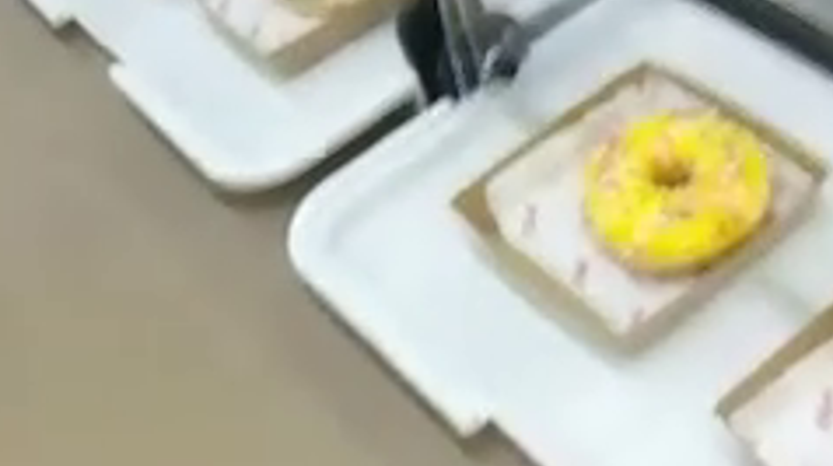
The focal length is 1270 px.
**Question:** A crop window starts centred on the image; to move it farther from the yellow donut, should it slide right or left?
**Answer:** Left

**Question:** If this photo were flipped left-to-right, on which side would the yellow donut appear, right or left?
**Answer:** Left

